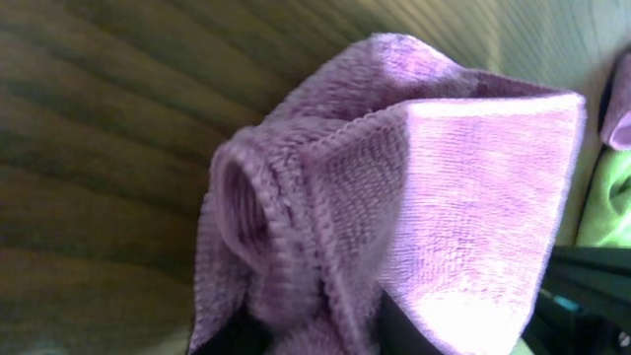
Input: Let me know the depth of the cloth at column 435, row 193. Report lengths in centimetres. A rough figure will do. Leave out the unit.
Output: 11
Input: The cloth at column 435, row 193: does the gripper go up or down in its camera picture to point straight at it?
Output: up
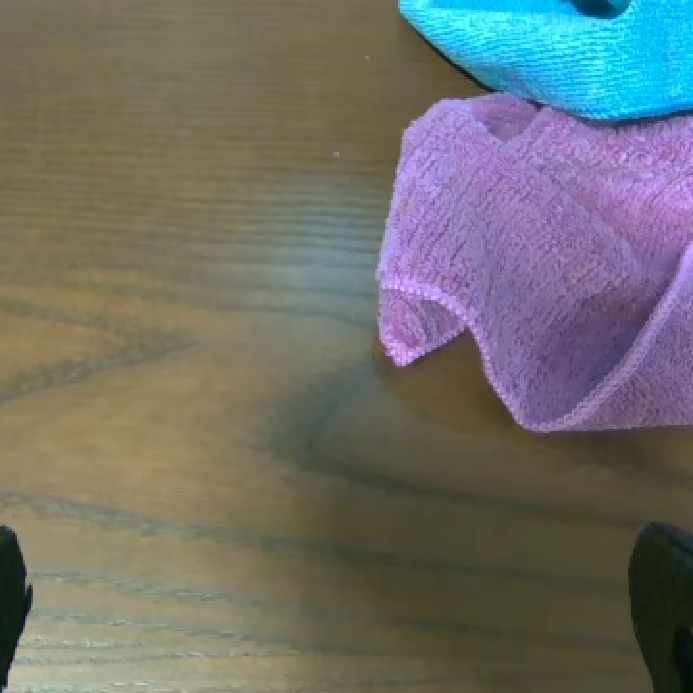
Input: Let me know the depth of the cloth at column 607, row 243. Report lengths in centimetres. A rough figure will do. Leave out the unit.
Output: 22
Input: The cloth at column 607, row 243: does the gripper go up or down in its camera picture to point straight at it?
Output: up
